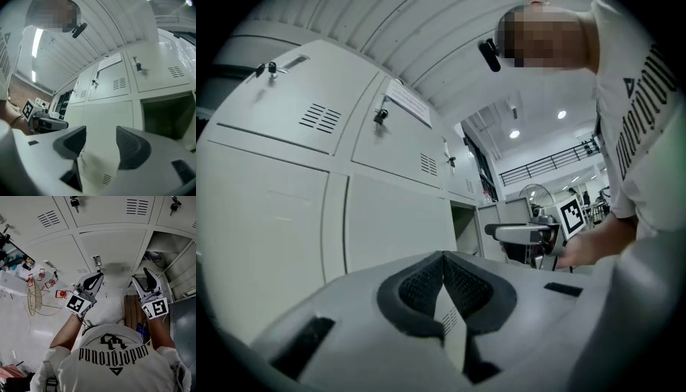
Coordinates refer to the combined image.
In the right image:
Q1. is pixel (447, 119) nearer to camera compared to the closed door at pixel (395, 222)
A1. Nope

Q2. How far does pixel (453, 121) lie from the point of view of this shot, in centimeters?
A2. Somewhere near 141.9 cm.

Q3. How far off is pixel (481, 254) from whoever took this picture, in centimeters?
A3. 52.9 cm, roughly.

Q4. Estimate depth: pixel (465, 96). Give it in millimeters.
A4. That's 1164 mm.

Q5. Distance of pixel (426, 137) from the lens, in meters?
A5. About 0.386 m from the camera.

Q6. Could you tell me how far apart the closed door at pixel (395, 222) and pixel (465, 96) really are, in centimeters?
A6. I get 164.1 cm.

